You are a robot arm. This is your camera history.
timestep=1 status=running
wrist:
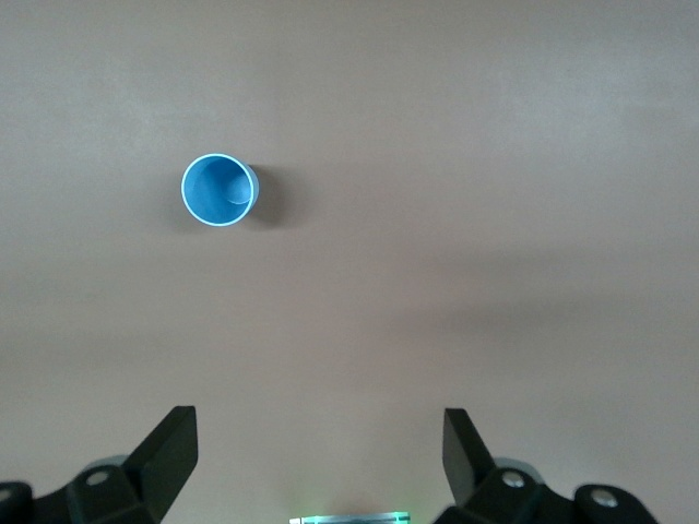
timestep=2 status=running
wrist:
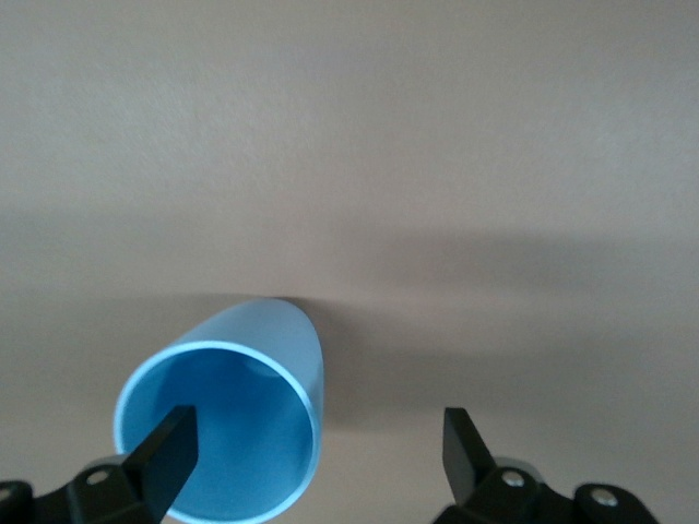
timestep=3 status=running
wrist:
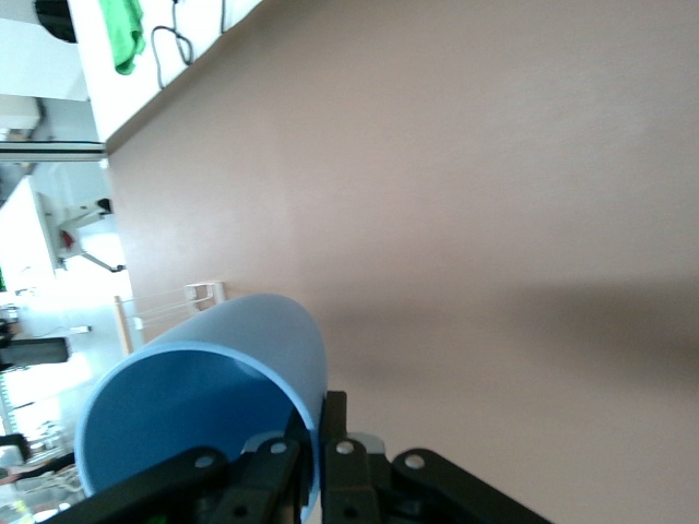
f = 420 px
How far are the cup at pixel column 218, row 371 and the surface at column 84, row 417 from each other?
about 0.082 metres
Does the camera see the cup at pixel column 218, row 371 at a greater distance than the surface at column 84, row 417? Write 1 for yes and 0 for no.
1
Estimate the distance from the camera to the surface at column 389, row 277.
about 0.530 metres
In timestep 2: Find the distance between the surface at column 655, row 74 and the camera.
about 0.226 metres
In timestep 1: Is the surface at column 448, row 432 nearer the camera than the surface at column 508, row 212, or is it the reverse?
the surface at column 448, row 432
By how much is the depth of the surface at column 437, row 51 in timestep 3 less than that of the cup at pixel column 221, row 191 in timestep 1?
0.126 metres
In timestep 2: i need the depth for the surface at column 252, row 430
about 0.214 metres
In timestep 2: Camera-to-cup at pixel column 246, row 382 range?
about 0.247 metres
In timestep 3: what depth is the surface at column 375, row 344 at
about 0.570 metres
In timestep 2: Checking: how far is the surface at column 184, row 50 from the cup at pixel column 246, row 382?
about 0.189 metres
